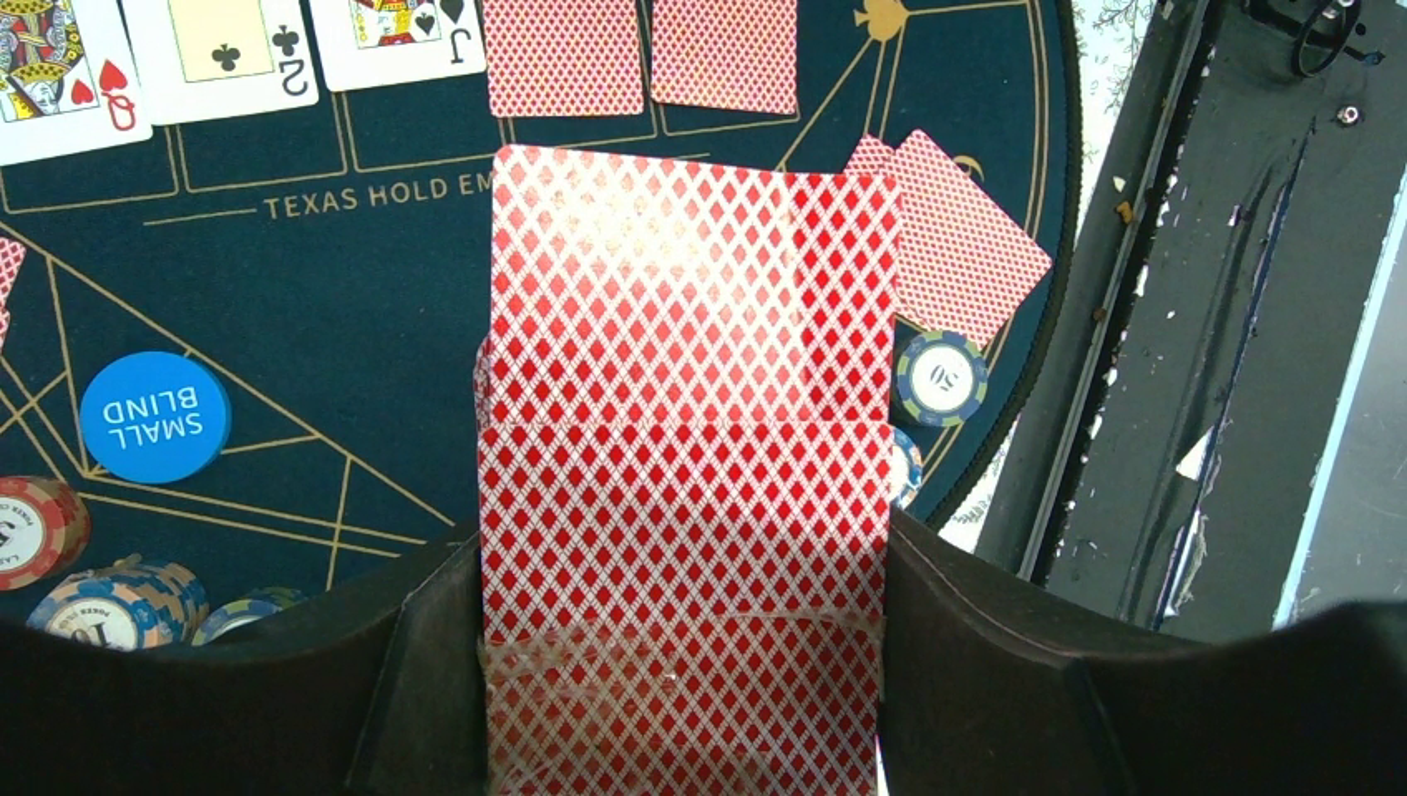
> What's the depth of the blue button at (153, 415) in this frame?
[1] 168 mm
[2] 267 mm
[2] 267 mm
> What's the depth of the top card at (394, 42) in this frame?
[1] 285 mm
[2] 134 mm
[3] 62 mm
[1] 285 mm
> What's the depth of the red card at (720, 40) in this frame?
[1] 612 mm
[2] 152 mm
[3] 305 mm
[3] 305 mm
> What's the blue button at (153, 415)'s width?
[1] 29 mm
[2] 52 mm
[2] 52 mm
